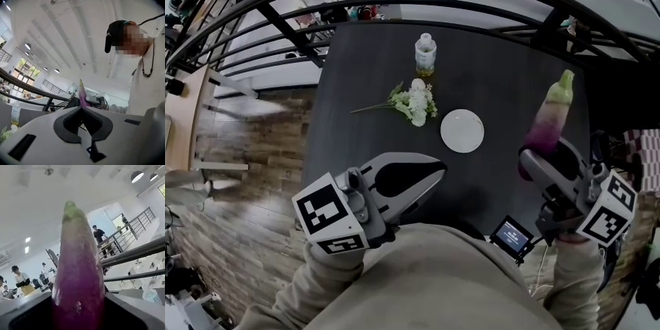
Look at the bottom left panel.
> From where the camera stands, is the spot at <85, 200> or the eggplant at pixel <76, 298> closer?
the eggplant at pixel <76, 298>
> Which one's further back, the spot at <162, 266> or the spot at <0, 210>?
the spot at <162, 266>
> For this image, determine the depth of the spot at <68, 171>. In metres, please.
3.16 m
